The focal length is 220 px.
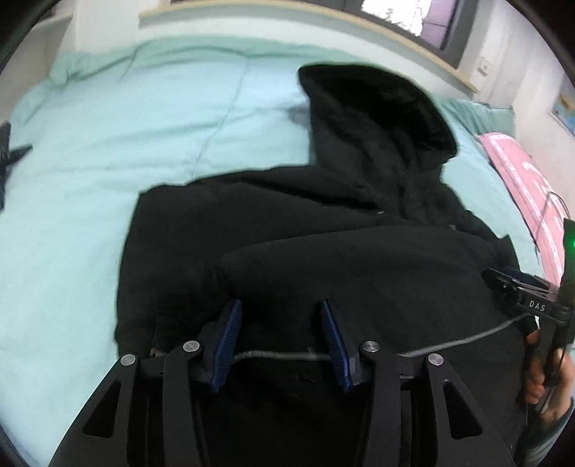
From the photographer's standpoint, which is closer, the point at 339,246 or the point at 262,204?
the point at 339,246

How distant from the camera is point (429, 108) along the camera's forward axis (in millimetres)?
243

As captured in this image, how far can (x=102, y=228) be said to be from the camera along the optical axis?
0.146 m

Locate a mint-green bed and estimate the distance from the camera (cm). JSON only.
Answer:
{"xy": [125, 136], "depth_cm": 21.1}

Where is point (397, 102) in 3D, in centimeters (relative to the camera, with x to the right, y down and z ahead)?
(17.5, -21.8, 25.7)

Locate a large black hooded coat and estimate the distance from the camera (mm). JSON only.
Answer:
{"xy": [323, 230], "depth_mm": 143}

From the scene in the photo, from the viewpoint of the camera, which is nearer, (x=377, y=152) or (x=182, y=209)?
(x=182, y=209)

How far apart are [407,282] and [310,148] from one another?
0.654 feet

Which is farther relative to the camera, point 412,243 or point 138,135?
point 138,135

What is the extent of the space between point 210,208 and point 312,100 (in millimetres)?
198

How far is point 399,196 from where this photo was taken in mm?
205

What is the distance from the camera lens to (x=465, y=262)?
141 millimetres

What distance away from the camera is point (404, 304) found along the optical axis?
118 millimetres

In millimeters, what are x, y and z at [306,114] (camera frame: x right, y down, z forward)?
(36, -206, 307)

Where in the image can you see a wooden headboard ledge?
(359, 21)

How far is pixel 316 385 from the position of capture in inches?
3.56

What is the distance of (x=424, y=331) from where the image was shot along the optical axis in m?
0.110

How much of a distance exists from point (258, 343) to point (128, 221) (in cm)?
14.8

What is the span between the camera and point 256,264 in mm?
117

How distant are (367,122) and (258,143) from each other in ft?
0.555
